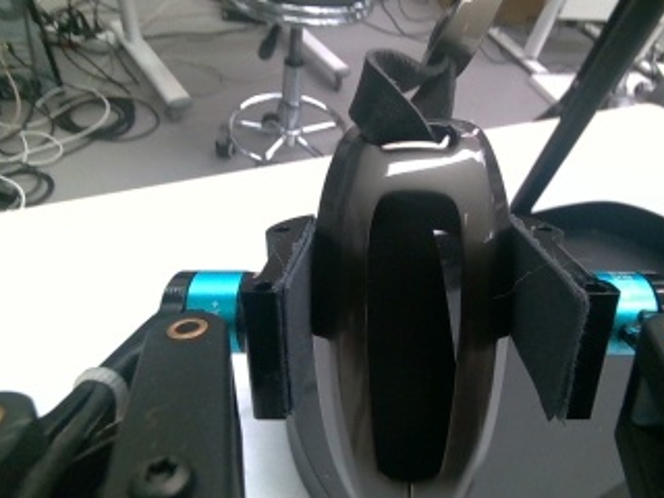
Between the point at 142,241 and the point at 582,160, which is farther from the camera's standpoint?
the point at 582,160

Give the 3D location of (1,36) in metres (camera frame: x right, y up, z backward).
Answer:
(-0.826, 0.535, -1.200)

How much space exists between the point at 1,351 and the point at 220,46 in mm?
1717

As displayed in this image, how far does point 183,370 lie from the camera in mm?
64

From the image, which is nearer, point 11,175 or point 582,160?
point 582,160

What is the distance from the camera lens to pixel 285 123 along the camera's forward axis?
48.37 inches

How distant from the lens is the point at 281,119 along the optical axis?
1.240 metres

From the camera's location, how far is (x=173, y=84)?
1.385 meters

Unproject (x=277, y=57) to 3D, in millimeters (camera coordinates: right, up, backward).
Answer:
(-202, 723, -1716)

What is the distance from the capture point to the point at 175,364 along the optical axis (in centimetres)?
6.5

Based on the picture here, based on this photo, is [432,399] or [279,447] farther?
[279,447]

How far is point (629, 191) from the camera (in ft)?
1.187

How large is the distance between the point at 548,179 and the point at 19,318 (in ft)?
0.856

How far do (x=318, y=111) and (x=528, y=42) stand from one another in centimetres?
123.8

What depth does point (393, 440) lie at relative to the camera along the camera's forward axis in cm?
9.6

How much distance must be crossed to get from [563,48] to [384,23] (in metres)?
0.947

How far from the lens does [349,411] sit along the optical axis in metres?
0.096
